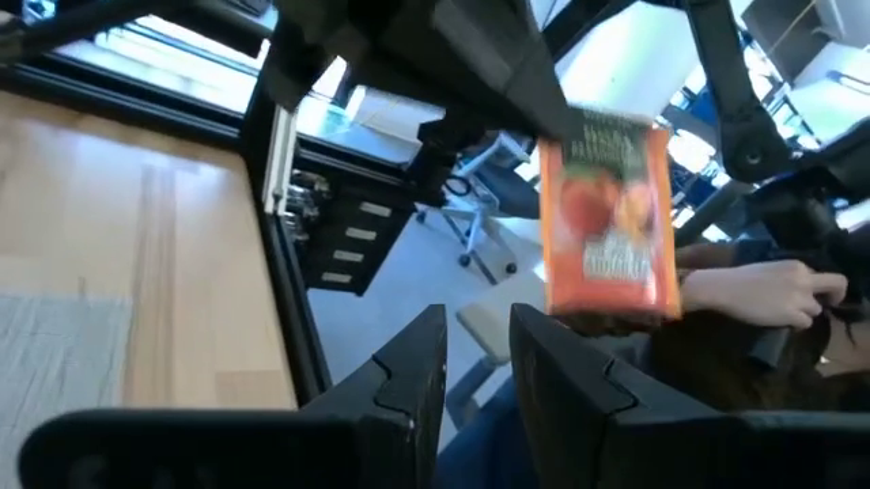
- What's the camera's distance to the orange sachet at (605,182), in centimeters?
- Roughly 19 centimeters.
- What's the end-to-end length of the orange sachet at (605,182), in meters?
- Roughly 0.09 meters.
